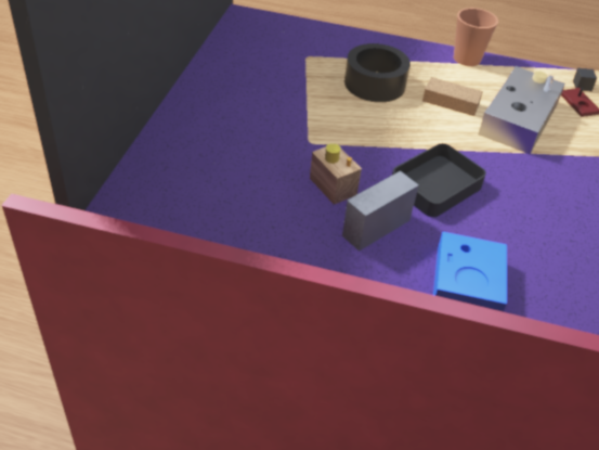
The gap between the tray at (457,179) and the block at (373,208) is 2.5 cm.
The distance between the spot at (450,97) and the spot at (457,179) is 17.9 cm.
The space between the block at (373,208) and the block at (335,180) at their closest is 4.6 cm.
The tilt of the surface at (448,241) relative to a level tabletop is 0°.
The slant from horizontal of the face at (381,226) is 90°.
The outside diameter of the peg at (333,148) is 2.0 cm.
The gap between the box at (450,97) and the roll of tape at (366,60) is 3.4 cm.
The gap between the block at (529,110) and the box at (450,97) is 2.1 cm.
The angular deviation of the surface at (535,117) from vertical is 90°.
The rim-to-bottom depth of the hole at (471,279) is 0.3 cm.
